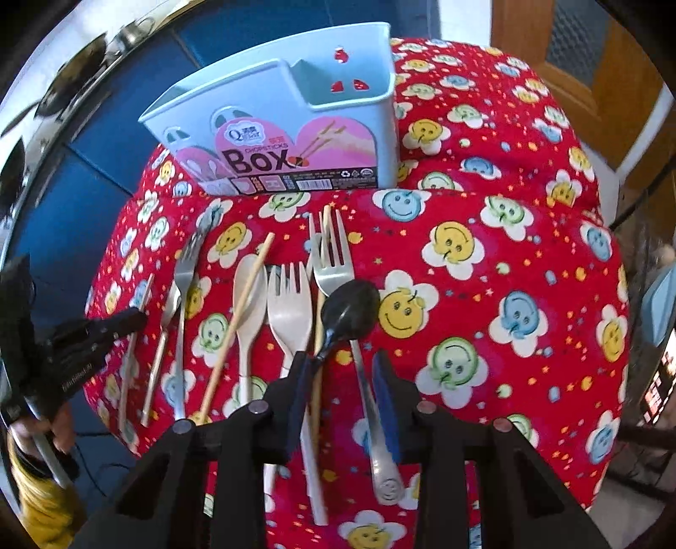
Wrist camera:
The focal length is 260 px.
**Question:** I'd like the distance from the camera to the black spoon at (350,302). (Unit: centimeters)
**Answer:** approximately 14.2 cm

**Question:** I'd like the distance from the camera to the metal fork at (333,262). (Unit: centimeters)
**Answer:** approximately 15.8 cm

**Question:** I'd like the distance from the camera to the cream spoon at (257,300). (Unit: centimeters)
**Answer:** approximately 16.1 cm

**Question:** I'd like the distance from the camera to the box at (287,126). (Unit: centimeters)
**Answer:** approximately 13.1 cm

